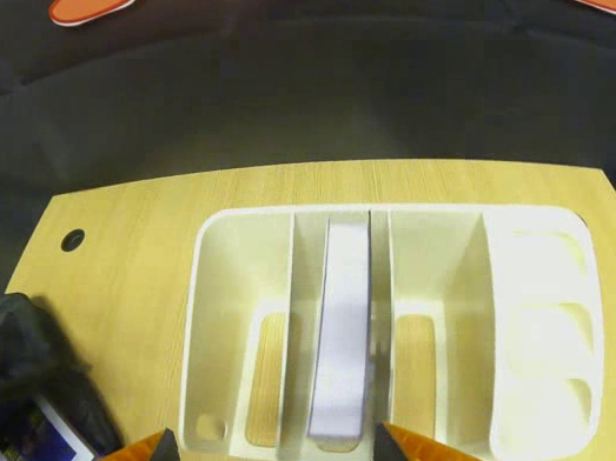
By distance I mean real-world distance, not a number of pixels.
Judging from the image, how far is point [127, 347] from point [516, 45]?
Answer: 638mm
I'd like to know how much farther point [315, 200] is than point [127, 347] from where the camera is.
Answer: 125mm
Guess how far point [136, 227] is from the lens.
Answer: 594mm
